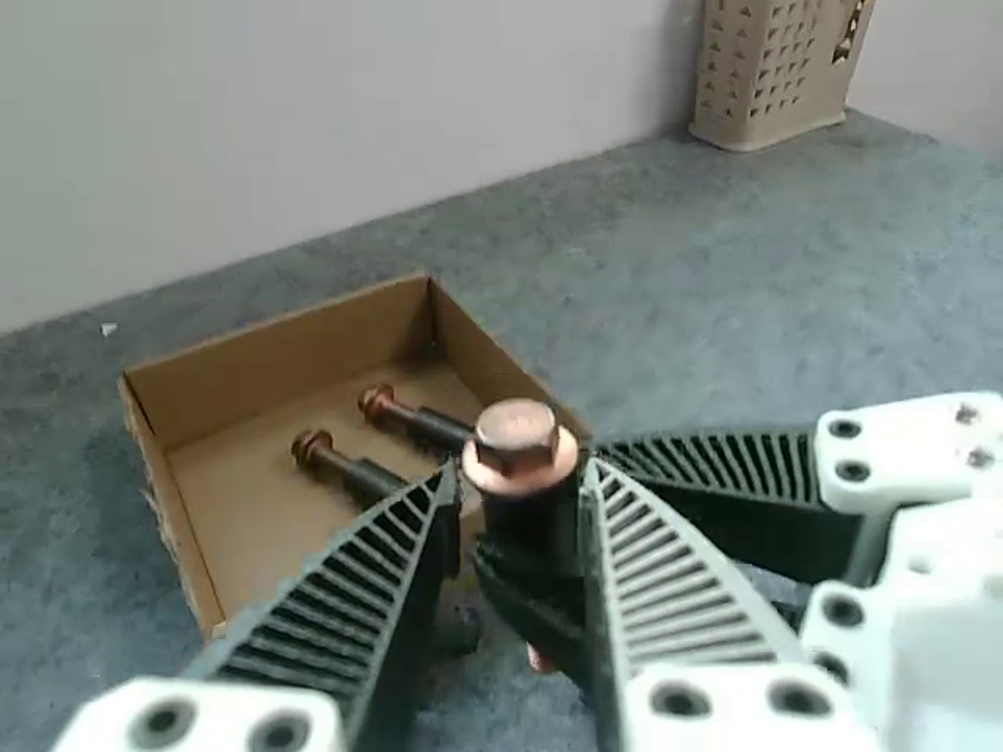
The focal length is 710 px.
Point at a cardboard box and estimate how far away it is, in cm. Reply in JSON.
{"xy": [217, 411], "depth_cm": 34.4}
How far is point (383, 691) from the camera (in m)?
0.086
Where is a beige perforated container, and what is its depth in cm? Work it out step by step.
Pixel: (778, 58)
Edges: (699, 75), (850, 75)
Span in the image = 850 - 699 = 151 px
Physical span ≈ 12.6 cm
Depth = focal length · physical span / span in the image = 710 · 12.6 / 151 = 59.2 cm
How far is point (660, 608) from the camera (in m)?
0.088
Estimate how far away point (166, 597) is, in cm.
28.7
